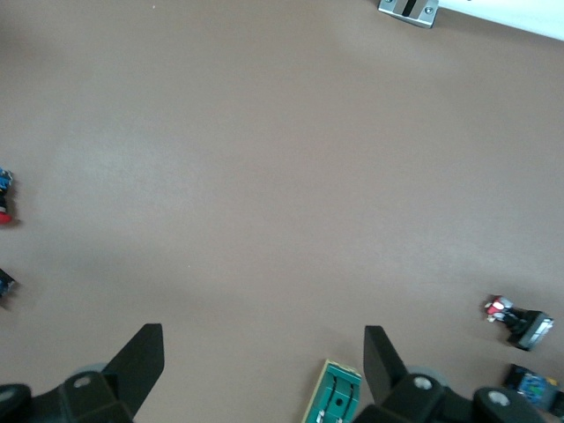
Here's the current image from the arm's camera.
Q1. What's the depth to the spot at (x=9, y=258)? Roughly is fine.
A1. 46 cm

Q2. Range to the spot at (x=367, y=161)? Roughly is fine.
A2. 47 cm

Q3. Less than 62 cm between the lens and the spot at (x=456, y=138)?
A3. Yes

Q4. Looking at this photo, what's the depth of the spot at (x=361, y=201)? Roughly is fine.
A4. 46 cm

